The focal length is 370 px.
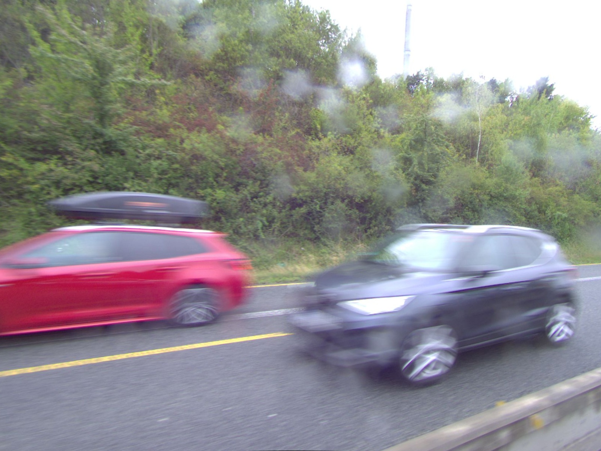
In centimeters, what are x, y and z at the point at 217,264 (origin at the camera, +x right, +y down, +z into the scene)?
(-125, 57, 552)

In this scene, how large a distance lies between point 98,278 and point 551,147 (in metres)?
34.7

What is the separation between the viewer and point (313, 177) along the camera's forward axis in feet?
47.4

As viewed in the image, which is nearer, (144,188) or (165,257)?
(165,257)

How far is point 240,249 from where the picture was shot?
6.12 metres

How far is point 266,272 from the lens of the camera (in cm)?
591

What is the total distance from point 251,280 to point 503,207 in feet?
62.0

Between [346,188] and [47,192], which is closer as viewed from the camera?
[47,192]

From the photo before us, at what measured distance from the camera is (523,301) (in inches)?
175

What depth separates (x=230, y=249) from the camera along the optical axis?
225 inches

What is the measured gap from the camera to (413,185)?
56.1 ft

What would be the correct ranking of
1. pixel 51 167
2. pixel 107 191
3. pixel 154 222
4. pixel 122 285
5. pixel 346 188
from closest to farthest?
pixel 122 285 → pixel 51 167 → pixel 107 191 → pixel 154 222 → pixel 346 188

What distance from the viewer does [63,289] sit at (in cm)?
456

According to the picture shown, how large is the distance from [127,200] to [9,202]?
9.98 ft

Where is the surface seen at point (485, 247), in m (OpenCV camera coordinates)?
(3.20, 0.37, 6.46)

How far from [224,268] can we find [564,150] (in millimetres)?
36981

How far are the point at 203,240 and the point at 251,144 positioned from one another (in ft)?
30.8

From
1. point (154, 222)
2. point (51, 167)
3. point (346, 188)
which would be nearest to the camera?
point (51, 167)

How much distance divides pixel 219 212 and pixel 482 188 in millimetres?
17908

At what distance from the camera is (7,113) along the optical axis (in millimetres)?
10289

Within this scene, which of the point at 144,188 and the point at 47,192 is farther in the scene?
the point at 144,188

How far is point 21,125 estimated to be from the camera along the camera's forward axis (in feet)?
33.2

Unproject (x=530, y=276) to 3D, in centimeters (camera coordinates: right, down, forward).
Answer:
(284, 60, 460)
